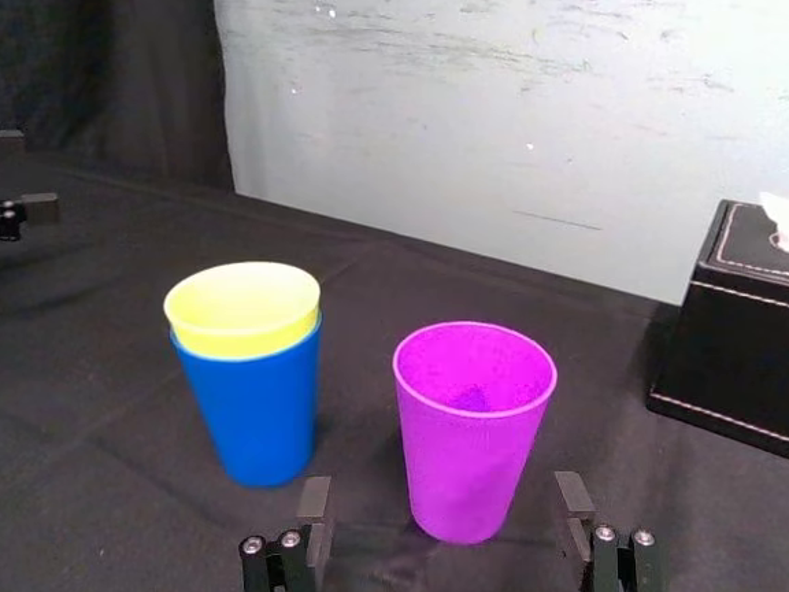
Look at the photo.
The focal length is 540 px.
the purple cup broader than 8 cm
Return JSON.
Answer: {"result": false}
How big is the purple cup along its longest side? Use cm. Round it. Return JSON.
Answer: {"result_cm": 9}
